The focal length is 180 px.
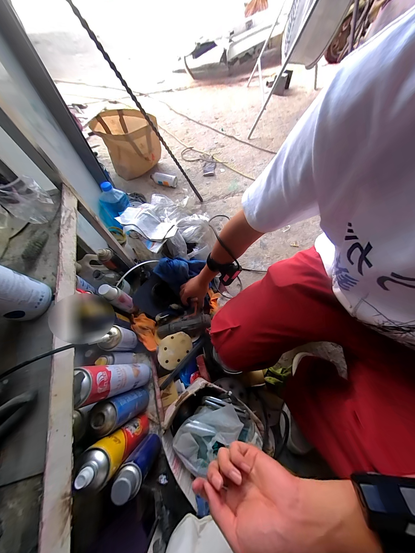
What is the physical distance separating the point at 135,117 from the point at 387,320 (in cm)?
136.7

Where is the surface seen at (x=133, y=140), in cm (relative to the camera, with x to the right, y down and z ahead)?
(-39.9, -73.8, 97.8)

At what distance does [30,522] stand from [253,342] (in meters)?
0.370

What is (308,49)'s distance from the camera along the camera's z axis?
1.093 meters

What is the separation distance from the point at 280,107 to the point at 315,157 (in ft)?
6.690

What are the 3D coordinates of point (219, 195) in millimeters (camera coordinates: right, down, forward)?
(74, -492, 1099)

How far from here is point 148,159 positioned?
1.092 meters

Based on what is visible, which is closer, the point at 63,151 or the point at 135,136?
the point at 63,151

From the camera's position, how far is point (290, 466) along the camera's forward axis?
54.4cm

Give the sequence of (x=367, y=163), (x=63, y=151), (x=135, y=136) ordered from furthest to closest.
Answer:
(x=135, y=136), (x=63, y=151), (x=367, y=163)

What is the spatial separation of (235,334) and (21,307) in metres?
0.366

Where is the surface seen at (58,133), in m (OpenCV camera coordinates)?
(-0.492, -0.472, 0.597)

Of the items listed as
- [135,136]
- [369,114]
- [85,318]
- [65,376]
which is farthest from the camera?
[135,136]

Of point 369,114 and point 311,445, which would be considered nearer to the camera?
point 369,114

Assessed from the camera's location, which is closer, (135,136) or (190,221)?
(190,221)

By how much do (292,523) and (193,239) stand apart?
2.212 feet

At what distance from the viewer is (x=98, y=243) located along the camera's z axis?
635mm

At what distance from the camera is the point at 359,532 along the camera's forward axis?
167 millimetres

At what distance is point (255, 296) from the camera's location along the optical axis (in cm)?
42.3

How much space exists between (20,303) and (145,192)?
1.032 metres

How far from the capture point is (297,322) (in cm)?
39.3

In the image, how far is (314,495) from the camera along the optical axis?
189mm

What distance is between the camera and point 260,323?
1.332 ft
